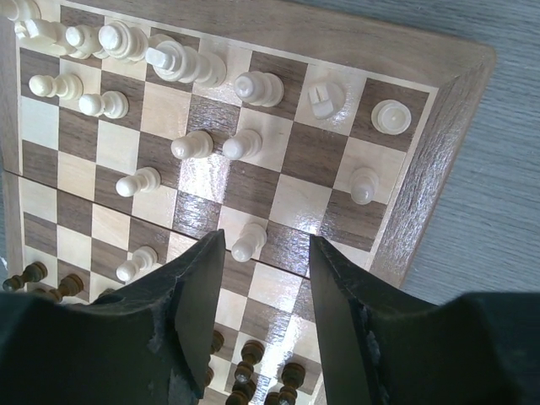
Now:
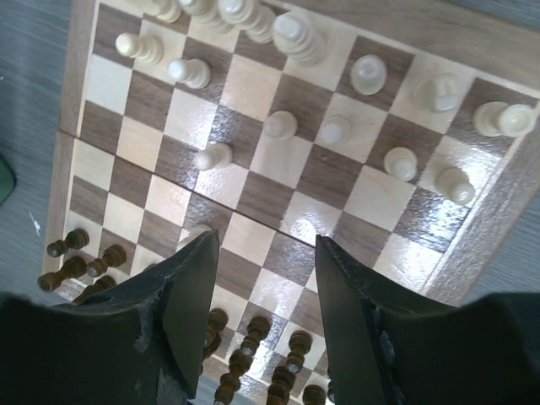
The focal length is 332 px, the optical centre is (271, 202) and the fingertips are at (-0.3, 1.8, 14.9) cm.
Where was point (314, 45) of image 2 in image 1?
[199, 68]
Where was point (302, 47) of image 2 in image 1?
[179, 73]
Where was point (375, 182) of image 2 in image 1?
[293, 189]
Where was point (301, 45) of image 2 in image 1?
[179, 71]
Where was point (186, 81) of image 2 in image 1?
[102, 112]
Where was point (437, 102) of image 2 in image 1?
[314, 109]
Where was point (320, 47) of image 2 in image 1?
[217, 67]
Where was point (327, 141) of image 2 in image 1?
[229, 154]
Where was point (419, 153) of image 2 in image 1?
[330, 157]
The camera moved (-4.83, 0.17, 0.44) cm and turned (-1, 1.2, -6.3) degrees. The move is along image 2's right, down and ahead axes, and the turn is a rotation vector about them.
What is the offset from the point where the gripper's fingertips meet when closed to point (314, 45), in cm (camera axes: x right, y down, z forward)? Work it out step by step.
Same point in image 1: (199, 68)
Lens distortion: small
Without the rotation = (199, 68) rotated by (1, -1.2, 6.3) degrees = (207, 53)
Shift in x = 207 − 314 = -107 px
Pixels from centre = 207 − 271 = -64 px
Depth = (focal length × move right − pixels from centre × move ahead) ÷ shift = (332 × (-4.83) − (-64) × 0.44) ÷ (-107) = (-1603.56 − (-28.16)) ÷ (-107) = -1575.4 ÷ (-107) = 14.7 cm
Right of the camera = (x − centre x) × depth ÷ focal length = (314 − 271) × 14.7 ÷ 332 = 1.9 cm
Down from the camera = (y − centre y) × depth ÷ focal length = (45 − 202) × 14.7 ÷ 332 = -7.0 cm
Offset = (right, down, depth) − fingertips = (1.9, -7.0, 14.7) − (-0.3, 1.8, 14.9) = (2.2, -8.8, -0.2) cm
Would the fingertips close on that exact spot? no
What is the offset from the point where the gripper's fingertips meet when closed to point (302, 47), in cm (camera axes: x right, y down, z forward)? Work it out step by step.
Same point in image 1: (179, 73)
Lens distortion: small
Without the rotation = (179, 73) rotated by (1, -1.2, 6.3) degrees = (186, 56)
Shift in x = 186 − 302 = -116 px
Pixels from centre = 186 − 271 = -85 px
Depth = (focal length × move right − pixels from centre × move ahead) ÷ shift = (332 × (-4.83) − (-85) × 0.44) ÷ (-116) = (-1603.56 − (-37.4)) ÷ (-116) = -1566.16 ÷ (-116) = 13.5 cm
Right of the camera = (x − centre x) × depth ÷ focal length = (302 − 271) × 13.5 ÷ 332 = 1.3 cm
Down from the camera = (y − centre y) × depth ÷ focal length = (47 − 202) × 13.5 ÷ 332 = -6.3 cm
Offset = (right, down, depth) − fingertips = (1.3, -6.3, 13.5) − (-0.3, 1.8, 14.9) = (1.6, -8.1, -1.4) cm
Would the fingertips close on that exact spot? no
